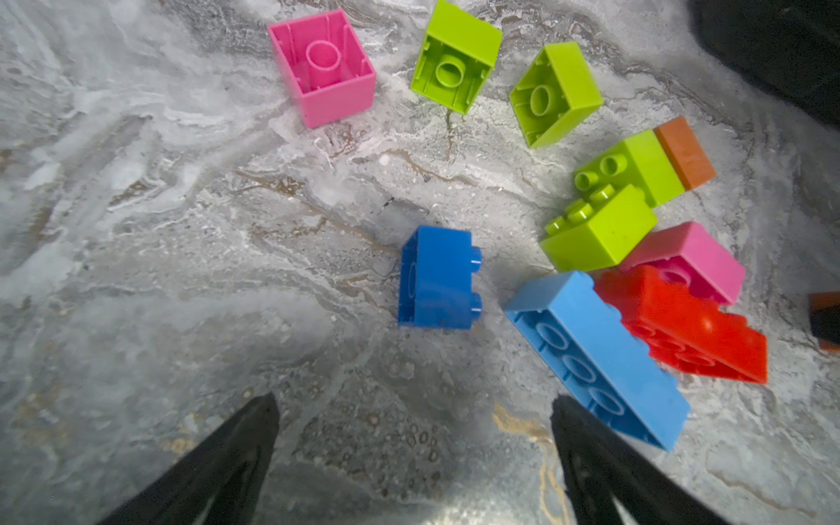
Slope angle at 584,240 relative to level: 89°
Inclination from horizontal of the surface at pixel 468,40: 2°
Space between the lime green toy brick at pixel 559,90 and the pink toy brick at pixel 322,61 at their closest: 0.078m
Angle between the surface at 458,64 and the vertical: 7°
